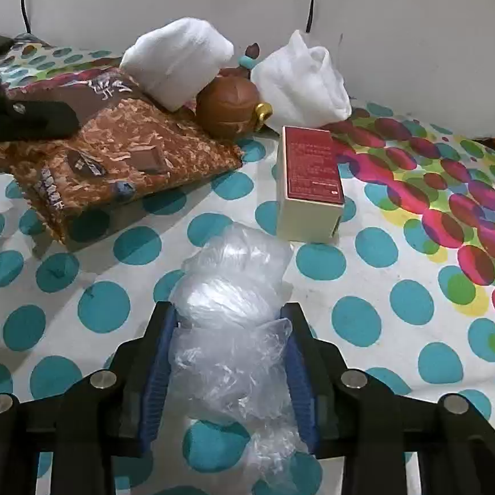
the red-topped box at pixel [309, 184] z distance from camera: 16.1 cm
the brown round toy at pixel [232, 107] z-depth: 20.6 cm
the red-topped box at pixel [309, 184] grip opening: 3.2 cm
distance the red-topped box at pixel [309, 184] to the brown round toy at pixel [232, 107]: 7.7 cm
